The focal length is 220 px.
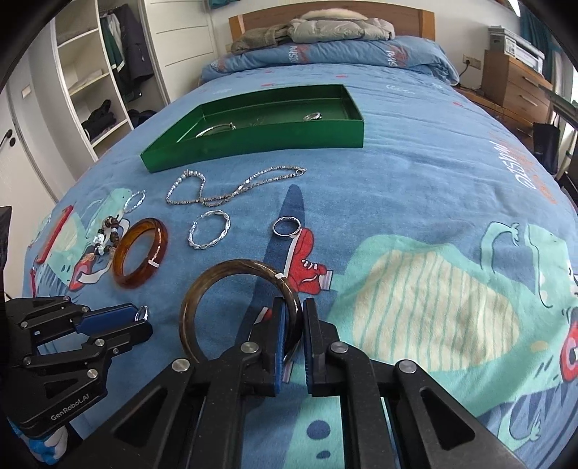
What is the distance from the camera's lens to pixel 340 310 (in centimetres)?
12.3

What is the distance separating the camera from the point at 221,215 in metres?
0.183

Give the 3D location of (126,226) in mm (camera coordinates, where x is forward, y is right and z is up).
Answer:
(212, -203, 24)

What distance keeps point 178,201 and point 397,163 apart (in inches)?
9.12

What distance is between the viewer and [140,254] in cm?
18.0

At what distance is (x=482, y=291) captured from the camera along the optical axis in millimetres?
111

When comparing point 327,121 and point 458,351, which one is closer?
point 458,351

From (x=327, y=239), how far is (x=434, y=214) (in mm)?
94

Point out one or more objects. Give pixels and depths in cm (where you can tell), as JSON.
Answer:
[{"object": "dark brown horn-like bangle", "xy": [240, 307]}, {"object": "blue cartoon-print bedspread", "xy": [415, 188], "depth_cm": 17.6}]

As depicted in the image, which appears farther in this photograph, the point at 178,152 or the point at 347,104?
the point at 347,104

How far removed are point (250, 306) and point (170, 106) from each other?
37.57 inches

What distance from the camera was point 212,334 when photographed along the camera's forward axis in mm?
125

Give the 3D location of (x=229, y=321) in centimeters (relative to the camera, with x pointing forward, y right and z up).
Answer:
(12.9, -4.1, -4.7)

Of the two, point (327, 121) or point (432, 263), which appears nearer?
point (432, 263)

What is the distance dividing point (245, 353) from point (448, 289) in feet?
0.415

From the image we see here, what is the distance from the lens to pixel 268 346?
7.6 centimetres

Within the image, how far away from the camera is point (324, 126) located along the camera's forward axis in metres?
0.210

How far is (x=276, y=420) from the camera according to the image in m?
0.088
